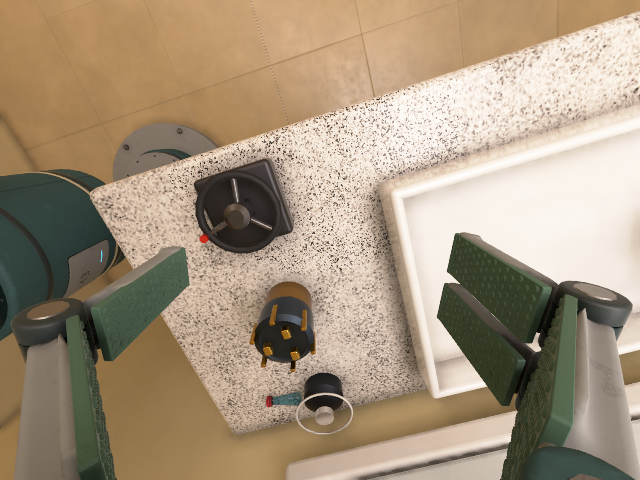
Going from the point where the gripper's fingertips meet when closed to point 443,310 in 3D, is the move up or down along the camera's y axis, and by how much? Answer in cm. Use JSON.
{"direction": "down", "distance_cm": 2.5}

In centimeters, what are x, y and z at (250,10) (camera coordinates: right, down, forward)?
(-27.9, -92.1, 109.7)

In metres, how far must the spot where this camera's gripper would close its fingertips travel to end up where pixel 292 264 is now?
0.324

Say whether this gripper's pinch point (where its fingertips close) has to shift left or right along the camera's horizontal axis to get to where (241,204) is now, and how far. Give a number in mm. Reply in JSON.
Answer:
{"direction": "left", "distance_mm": 105}

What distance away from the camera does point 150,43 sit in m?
1.125

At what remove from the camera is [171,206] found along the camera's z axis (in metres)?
0.450

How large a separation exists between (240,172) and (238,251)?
11.4 centimetres

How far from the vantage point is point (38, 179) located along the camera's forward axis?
0.591 meters

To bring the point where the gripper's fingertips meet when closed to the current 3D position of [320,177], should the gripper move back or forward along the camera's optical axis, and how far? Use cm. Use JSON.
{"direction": "forward", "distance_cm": 26.7}

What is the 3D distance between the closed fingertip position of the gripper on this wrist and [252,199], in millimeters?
268

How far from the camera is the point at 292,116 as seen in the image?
1238mm

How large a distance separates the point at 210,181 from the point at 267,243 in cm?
11.3

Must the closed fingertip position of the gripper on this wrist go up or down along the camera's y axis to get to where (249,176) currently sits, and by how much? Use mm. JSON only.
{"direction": "up", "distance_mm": 105}

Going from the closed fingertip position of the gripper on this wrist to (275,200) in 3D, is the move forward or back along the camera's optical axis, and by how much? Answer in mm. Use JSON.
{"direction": "forward", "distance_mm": 201}

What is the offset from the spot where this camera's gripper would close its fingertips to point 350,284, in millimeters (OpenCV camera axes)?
(59, 63, 338)

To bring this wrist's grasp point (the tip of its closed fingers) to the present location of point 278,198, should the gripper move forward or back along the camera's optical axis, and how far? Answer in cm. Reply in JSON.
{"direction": "forward", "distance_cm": 20.6}

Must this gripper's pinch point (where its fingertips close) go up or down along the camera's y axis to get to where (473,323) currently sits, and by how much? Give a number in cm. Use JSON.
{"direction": "down", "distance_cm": 2.4}

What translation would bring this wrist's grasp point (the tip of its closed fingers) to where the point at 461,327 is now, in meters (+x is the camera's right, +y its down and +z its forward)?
(0.082, 0.029, -0.020)

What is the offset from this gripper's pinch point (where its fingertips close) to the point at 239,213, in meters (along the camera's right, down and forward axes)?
(-0.106, -0.056, 0.191)

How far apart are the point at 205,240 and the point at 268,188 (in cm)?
11.7
